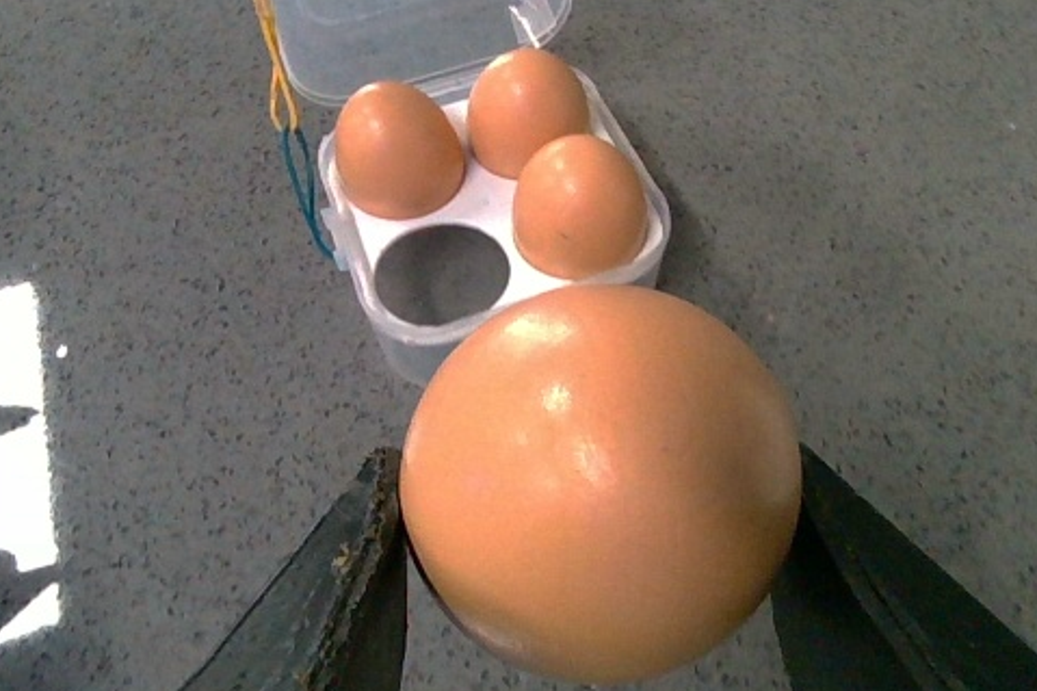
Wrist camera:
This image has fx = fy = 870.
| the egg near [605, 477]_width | 0.041 meters. |
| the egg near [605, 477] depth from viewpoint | 0.080 meters. |
